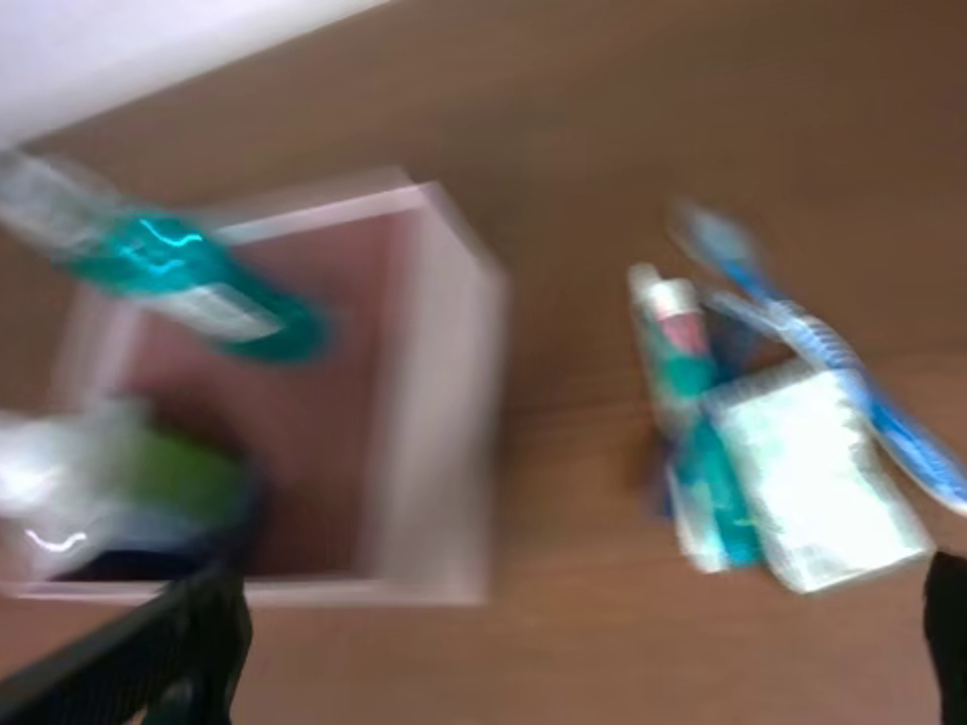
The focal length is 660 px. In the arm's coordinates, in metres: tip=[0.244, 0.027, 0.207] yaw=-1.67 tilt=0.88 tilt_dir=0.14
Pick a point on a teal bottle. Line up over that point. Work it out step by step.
Teal bottle: at (119, 242)
Going straight down, the gripper lands at: (698, 633)
Offset right in the picture ≈ -0.245 m
Offset up in the picture ≈ 0.169 m
Picture right, in the arm's axes = (cos(yaw), sin(yaw)) = (cos(-1.67), sin(-1.67)) = (-0.099, -0.995)
Picture up, in the arm's axes = (-sin(yaw), cos(yaw)) = (0.995, -0.099)
Move = offset right × picture right + offset up × picture up = -0.245 × (-0.099, -0.995) + 0.169 × (0.995, -0.099) = (0.192, 0.227) m
Goal = tip + move = (0.244, 0.027) + (0.192, 0.227) = (0.436, 0.254) m
Distance to move = √(0.192² + 0.227²) = 0.297 m
Lined up before the move (within 0.02 m)? 0.297 ≥ 0.02, so no
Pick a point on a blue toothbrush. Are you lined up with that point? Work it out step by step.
Blue toothbrush: at (716, 242)
Going straight down, the gripper lands at: (698, 633)
Offset right in the picture ≈ 0.026 m
Offset up in the picture ≈ 0.202 m
Picture right, in the arm's axes = (cos(yaw), sin(yaw)) = (cos(-1.67), sin(-1.67)) = (-0.099, -0.995)
Picture up, in the arm's axes = (-sin(yaw), cos(yaw)) = (0.995, -0.099)
Move = offset right × picture right + offset up × picture up = 0.026 × (-0.099, -0.995) + 0.202 × (0.995, -0.099) = (0.198, -0.046) m
Goal = tip + move = (0.244, 0.027) + (0.198, -0.046) = (0.442, -0.019) m
Distance to move = √(0.198² + (-0.046)²) = 0.203 m
Lined up (within 0.02 m)? 0.203 ≥ 0.02, so no
